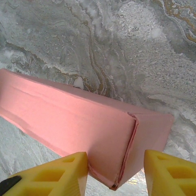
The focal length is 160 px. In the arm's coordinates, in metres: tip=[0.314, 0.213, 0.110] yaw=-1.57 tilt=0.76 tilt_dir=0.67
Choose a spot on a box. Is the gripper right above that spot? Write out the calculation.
Box: pixel (65, 118)
Going straight down, the gripper lands at: (116, 158)
Offset right in the image ≈ -0.032 m
Offset up in the image ≈ 0.024 m
Image right, in the arm's axes = (cos(yaw), sin(yaw)) = (cos(-1.57), sin(-1.57)) = (0.001, -1.000)
Image up, in the arm's axes = (-sin(yaw), cos(yaw)) = (1.000, 0.001)
Move = offset right * image right + offset up * image up = -0.032 * (0.001, -1.000) + 0.024 * (1.000, 0.001) = (0.024, 0.032) m
Target = tip + move = (0.314, 0.213) + (0.024, 0.032) = (0.338, 0.245) m
Distance to move = sqrt(0.024^2 + 0.032^2) = 0.040 m
Lined up (within 0.02 m)? 0.040 >= 0.02, so no
